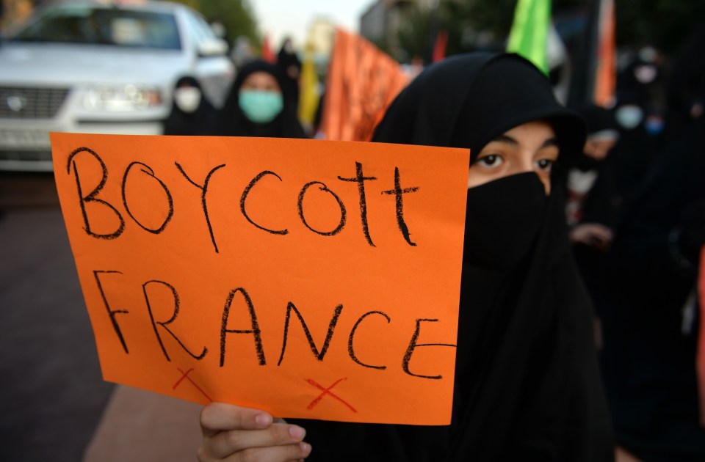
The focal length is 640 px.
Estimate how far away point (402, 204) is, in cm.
106.2
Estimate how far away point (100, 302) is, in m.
1.121
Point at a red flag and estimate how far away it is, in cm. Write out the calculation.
Location: (358, 89)
Edge pixels: (346, 140), (369, 42)
Apparent size = √((369 - 346)² + (140 - 42)²) = 101 px
True size ≈ 43.3 cm
Depth = focal length × true size / apparent size = 640 × 43.3 / 101 = 274.4 cm
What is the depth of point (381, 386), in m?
1.111
